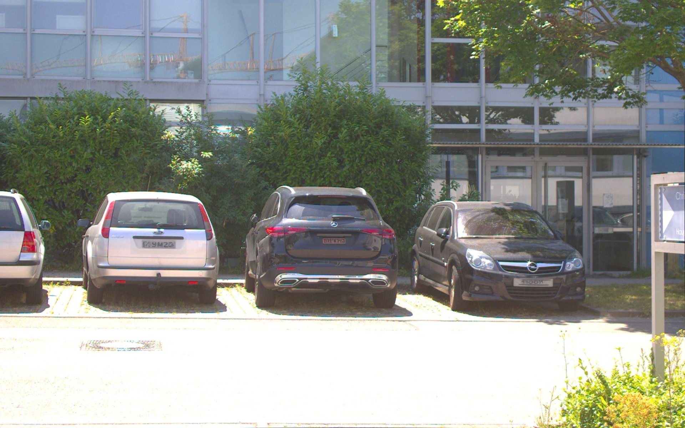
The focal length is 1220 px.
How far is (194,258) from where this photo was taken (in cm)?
1582

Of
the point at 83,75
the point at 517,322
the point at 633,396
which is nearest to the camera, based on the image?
the point at 633,396

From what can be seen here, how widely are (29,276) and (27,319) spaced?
0.90 metres

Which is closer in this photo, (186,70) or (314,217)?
(314,217)

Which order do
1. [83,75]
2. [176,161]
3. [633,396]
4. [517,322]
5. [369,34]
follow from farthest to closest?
[369,34]
[83,75]
[176,161]
[517,322]
[633,396]

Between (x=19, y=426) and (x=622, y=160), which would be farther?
(x=622, y=160)

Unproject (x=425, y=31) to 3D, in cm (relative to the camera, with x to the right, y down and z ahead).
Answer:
(218, -451, 3121)

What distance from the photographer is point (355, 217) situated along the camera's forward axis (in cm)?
1577

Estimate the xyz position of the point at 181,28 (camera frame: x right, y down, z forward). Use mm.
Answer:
(-3334, -3781, 25705)

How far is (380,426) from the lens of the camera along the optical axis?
27.7 ft

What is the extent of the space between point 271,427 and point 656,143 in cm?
2028

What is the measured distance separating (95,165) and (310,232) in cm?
668

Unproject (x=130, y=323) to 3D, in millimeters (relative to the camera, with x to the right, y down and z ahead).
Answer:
(-2438, 1316, 14215)

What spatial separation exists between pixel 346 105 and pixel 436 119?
4.81m

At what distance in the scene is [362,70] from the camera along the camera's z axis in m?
27.8

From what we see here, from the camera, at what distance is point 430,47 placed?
31.2 m

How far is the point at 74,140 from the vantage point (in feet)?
69.4

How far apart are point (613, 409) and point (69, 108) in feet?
52.1

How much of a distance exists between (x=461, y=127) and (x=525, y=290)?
11319 mm

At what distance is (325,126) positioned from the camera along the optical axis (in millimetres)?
21910

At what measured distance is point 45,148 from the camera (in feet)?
69.0

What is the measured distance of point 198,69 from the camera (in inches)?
1014
